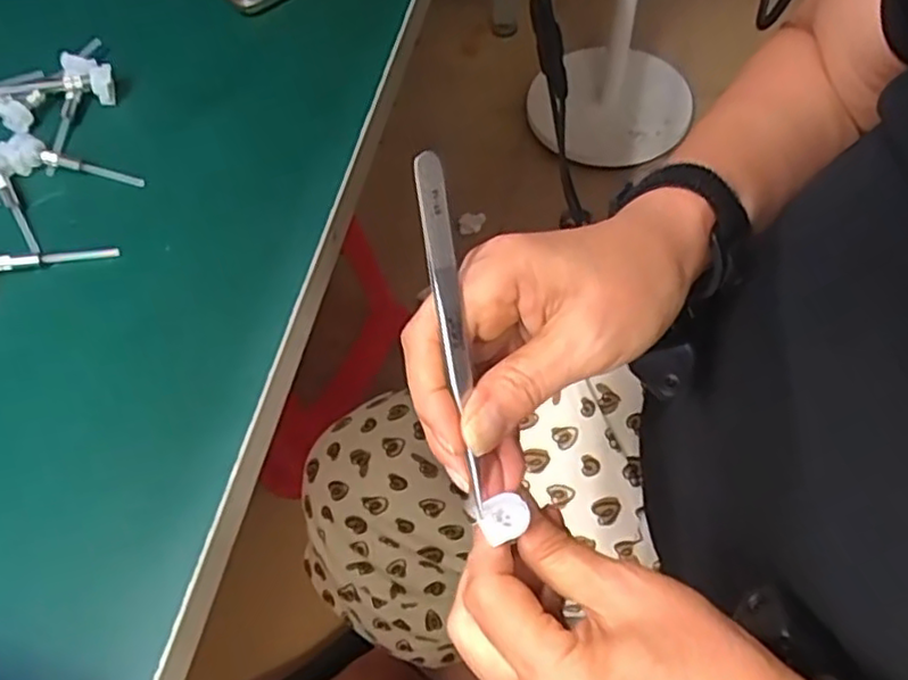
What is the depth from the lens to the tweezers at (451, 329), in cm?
25.4
